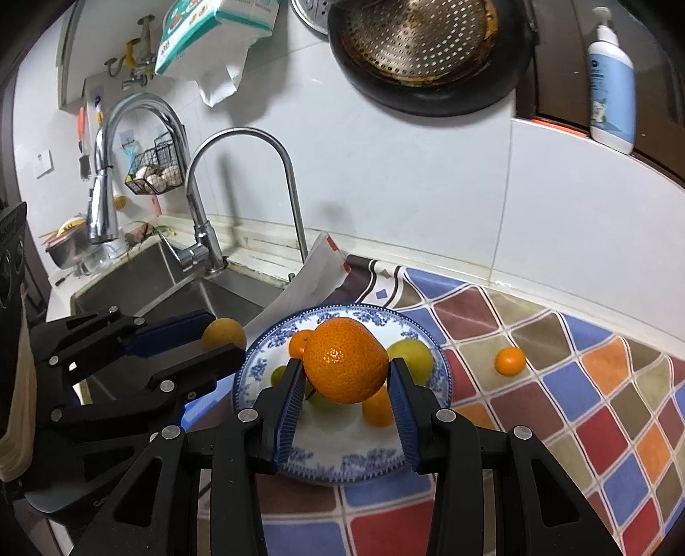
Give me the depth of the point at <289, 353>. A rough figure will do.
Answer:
27 cm.
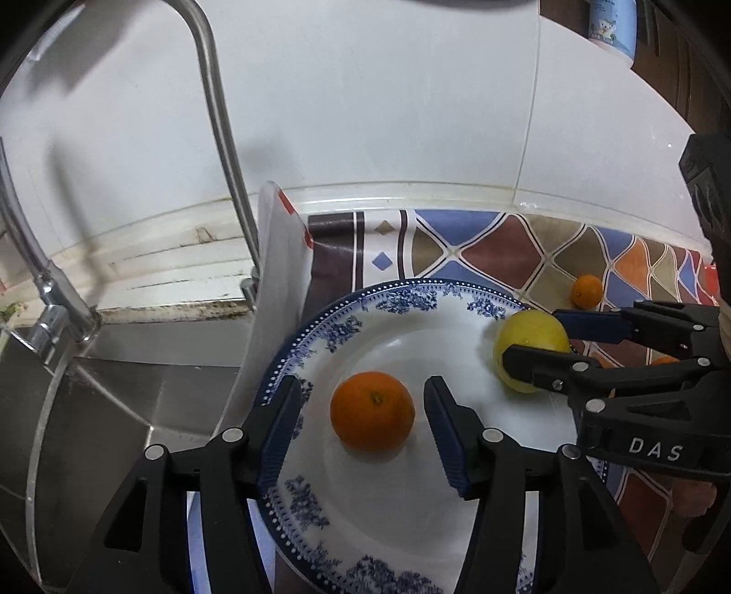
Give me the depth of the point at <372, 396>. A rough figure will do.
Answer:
12 cm.
